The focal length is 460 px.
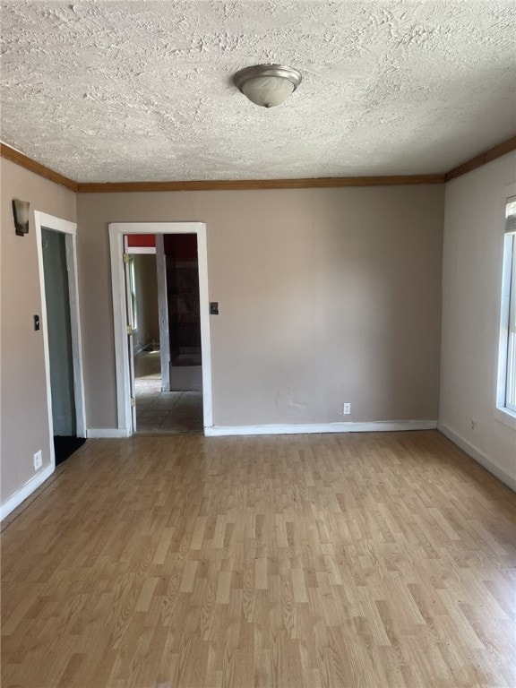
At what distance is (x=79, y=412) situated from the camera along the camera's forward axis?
4535mm

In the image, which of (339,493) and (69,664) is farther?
(339,493)

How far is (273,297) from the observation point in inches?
175

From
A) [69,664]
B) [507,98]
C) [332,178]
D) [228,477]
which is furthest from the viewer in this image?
[332,178]

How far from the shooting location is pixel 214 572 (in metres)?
2.42

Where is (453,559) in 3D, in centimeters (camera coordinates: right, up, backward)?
(105, -115, -249)

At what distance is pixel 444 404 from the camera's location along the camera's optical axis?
4.45 m

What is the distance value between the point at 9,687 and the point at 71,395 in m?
3.06

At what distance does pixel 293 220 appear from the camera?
4.38 m

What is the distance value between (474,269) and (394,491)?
190cm

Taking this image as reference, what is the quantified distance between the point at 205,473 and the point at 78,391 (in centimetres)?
163

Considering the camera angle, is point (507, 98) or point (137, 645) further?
point (507, 98)

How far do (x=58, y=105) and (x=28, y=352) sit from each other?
1.75 metres

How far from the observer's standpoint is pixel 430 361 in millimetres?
4523

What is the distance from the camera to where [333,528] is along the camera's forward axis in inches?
112

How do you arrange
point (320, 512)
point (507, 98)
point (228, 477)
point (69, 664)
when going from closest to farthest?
point (69, 664) < point (507, 98) < point (320, 512) < point (228, 477)

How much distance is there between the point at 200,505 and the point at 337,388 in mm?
1941

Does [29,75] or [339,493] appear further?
[339,493]

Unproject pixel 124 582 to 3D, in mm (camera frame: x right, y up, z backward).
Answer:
(-673, -1207, -2350)

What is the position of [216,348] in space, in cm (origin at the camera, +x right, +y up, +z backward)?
(-40, -4, -450)

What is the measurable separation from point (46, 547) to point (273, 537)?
1.31m

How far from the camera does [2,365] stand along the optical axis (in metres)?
3.00

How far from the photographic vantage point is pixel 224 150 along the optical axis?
3.31 metres
